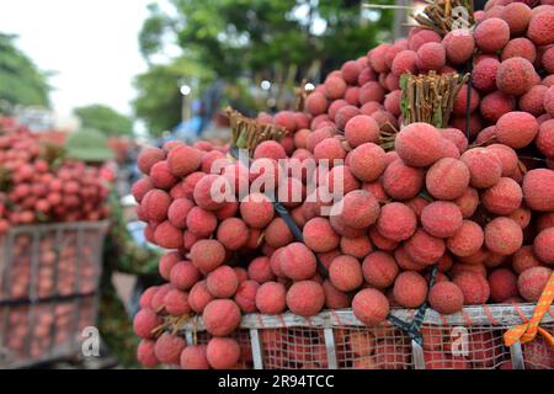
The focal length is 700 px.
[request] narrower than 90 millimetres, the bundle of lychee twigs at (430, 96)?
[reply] yes
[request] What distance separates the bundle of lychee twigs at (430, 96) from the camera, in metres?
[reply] 0.491
